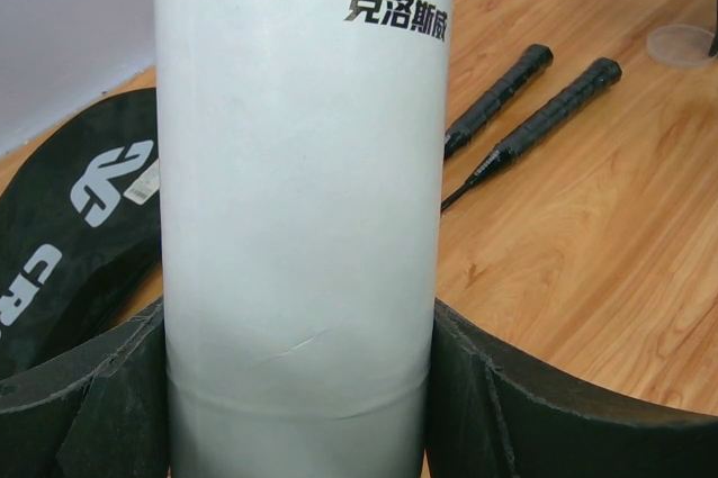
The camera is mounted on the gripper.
Relative to the end effector, the black CROSSWAY racket cover at (63, 253) falls on the left.
For the fingertips to be even with the black CROSSWAY racket cover at (63, 253), the arm must advance 192mm.
From the end effector fingertips to the white cylindrical tube at (305, 50) it is 85mm.
